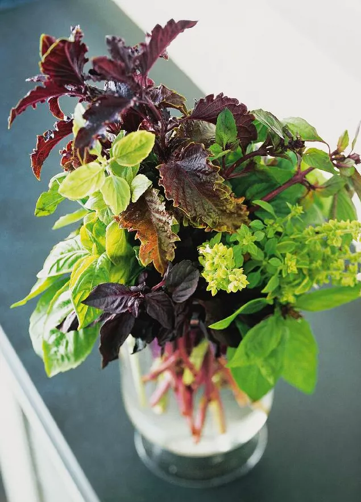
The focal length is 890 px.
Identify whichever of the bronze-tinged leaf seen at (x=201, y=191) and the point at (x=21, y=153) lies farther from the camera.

the point at (x=21, y=153)

